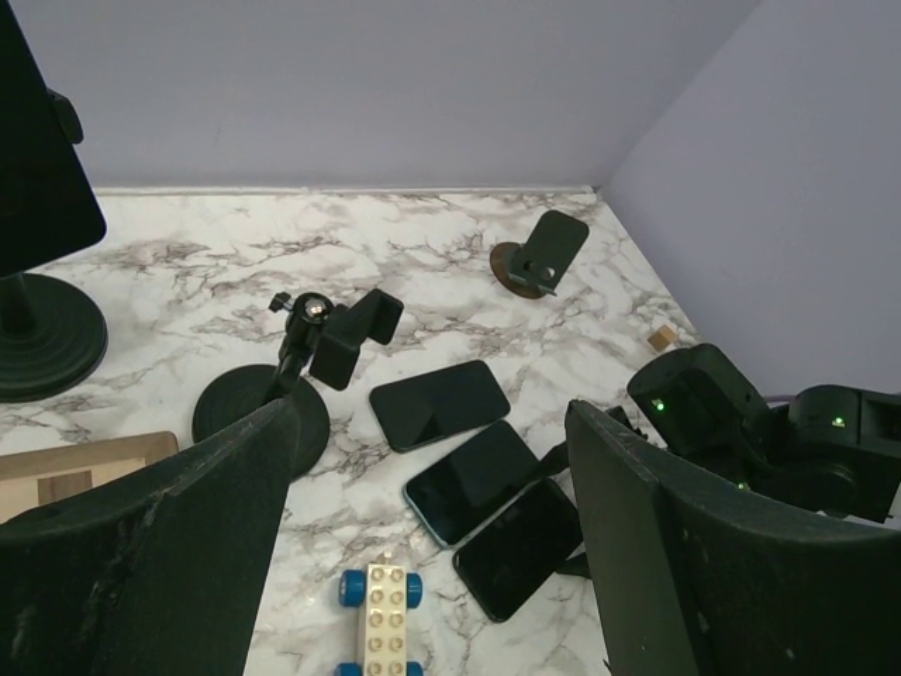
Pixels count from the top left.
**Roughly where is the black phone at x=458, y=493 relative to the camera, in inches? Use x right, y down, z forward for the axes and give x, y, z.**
(0.1, 5.5, 20.3)

